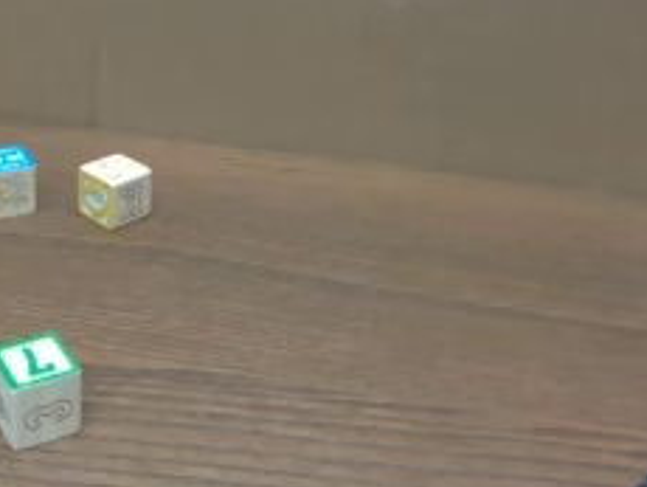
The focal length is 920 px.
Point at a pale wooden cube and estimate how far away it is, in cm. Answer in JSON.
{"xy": [113, 178], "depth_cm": 50.9}
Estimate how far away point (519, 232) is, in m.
0.548
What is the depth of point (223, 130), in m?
0.633
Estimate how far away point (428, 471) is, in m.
0.362
